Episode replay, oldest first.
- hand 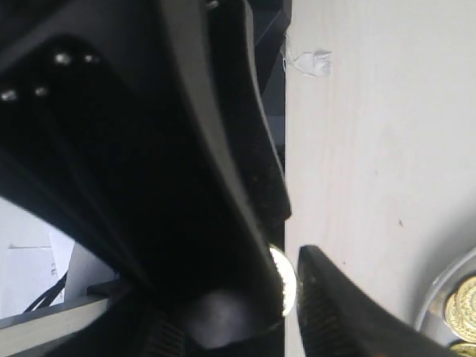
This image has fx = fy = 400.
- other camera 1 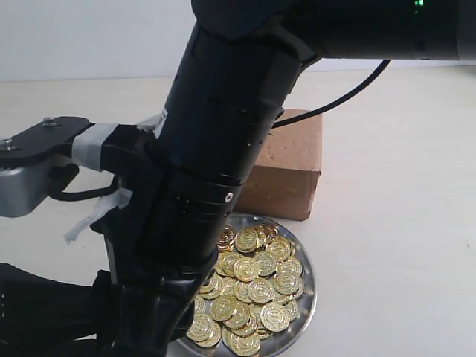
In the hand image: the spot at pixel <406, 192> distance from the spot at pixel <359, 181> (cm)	3.3
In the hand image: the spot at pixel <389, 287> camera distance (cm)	28.4
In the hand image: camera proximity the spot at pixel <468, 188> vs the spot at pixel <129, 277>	spot at pixel <129, 277>
